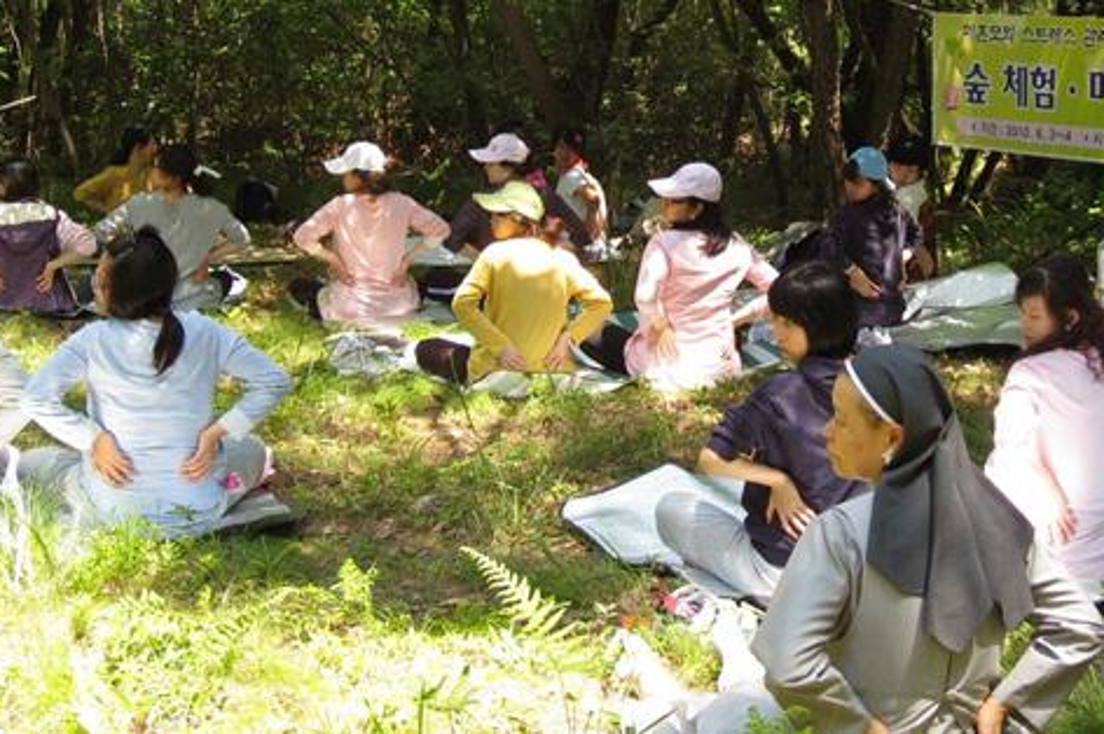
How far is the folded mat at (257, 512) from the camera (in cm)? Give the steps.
Edges: (217, 529), (294, 518)
Physical size ≈ 27.0 cm
Apparent size = √((294 − 217)² + (529 − 518)²) = 78 px
Focal length ≈ 1460 px
Depth = focal length × physical size ÷ apparent size = 1460 × 27.0 ÷ 78 = 505.4 cm
